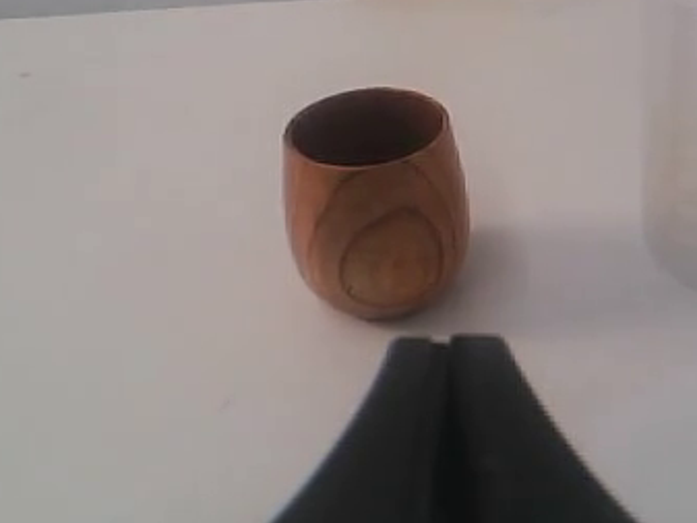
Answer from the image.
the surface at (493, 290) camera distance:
0.425 m
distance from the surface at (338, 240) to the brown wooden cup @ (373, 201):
0.022 m
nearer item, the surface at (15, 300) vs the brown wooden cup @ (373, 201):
the brown wooden cup @ (373, 201)
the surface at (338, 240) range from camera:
0.385 m
